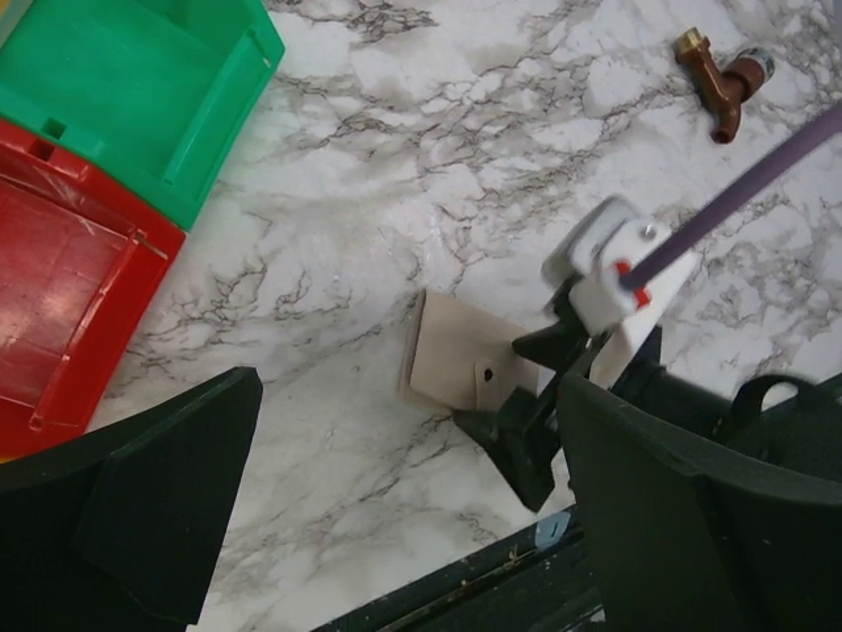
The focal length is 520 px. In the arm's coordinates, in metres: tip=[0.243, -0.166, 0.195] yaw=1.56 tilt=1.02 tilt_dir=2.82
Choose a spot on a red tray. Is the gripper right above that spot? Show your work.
Red tray: at (88, 250)
Going straight down, the gripper lands at: (278, 373)
Gap right in the picture ≈ -0.101 m
Gap up in the picture ≈ 0.066 m
Picture right, in the arm's axes = (cos(yaw), sin(yaw)) = (cos(1.56), sin(1.56)) = (0.011, 1.000)
Picture up, in the arm's axes = (-sin(yaw), cos(yaw)) = (-1.000, 0.011)
Move = gap right * picture right + gap up * picture up = -0.101 * (0.011, 1.000) + 0.066 * (-1.000, 0.011) = (-0.067, -0.100) m
Goal = tip + move = (0.243, -0.166) + (-0.067, -0.100) = (0.176, -0.266) m
Distance to move = sqrt((-0.067)^2 + (-0.100)^2) = 0.120 m
Lined up (within 0.02 m)? 0.120 >= 0.02, so no
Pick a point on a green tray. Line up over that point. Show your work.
Green tray: at (145, 86)
Going straight down, the gripper lands at: (278, 373)
Gap right in the picture ≈ -0.078 m
Gap up in the picture ≈ 0.158 m
Picture right, in the arm's axes = (cos(yaw), sin(yaw)) = (cos(1.56), sin(1.56)) = (0.011, 1.000)
Picture up, in the arm's axes = (-sin(yaw), cos(yaw)) = (-1.000, 0.011)
Move = gap right * picture right + gap up * picture up = -0.078 * (0.011, 1.000) + 0.158 * (-1.000, 0.011) = (-0.159, -0.076) m
Goal = tip + move = (0.243, -0.166) + (-0.159, -0.076) = (0.084, -0.242) m
Distance to move = sqrt((-0.159)^2 + (-0.076)^2) = 0.176 m
Lined up before moving (within 0.02 m)? 0.176 >= 0.02, so no
